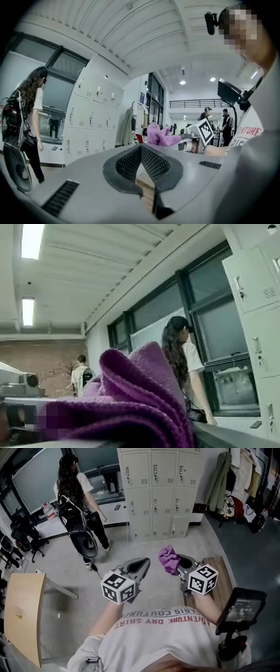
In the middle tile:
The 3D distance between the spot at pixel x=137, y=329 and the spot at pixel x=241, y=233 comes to 8.1 feet.
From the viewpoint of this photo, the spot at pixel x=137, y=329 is 10.9 feet away.
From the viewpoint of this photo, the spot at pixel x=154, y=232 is 6.6 feet away.
